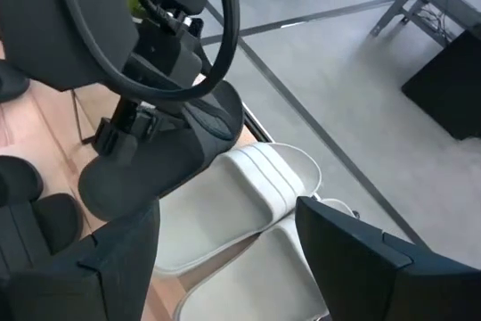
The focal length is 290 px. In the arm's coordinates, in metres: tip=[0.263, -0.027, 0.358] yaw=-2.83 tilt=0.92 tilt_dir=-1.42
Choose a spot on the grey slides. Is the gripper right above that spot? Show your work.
Grey slides: at (227, 196)
Spot straight below the gripper: (159, 303)
Error right in the picture ≈ 0.058 m
Error up in the picture ≈ 0.101 m
Picture right, in the arm's axes = (cos(yaw), sin(yaw)) = (cos(-2.83), sin(-2.83)) = (-0.952, -0.307)
Picture up, in the arm's axes = (-sin(yaw), cos(yaw)) = (0.307, -0.952)
Move = error right × picture right + error up × picture up = 0.058 × (-0.952, -0.307) + 0.101 × (0.307, -0.952) = (-0.024, -0.114) m
New position = tip + move = (0.263, -0.027) + (-0.024, -0.114) = (0.239, -0.141) m
Distance to move = √((-0.024)² + (-0.114)²) = 0.116 m
Lined up (within 0.02 m)? 0.116 ≥ 0.02, so no
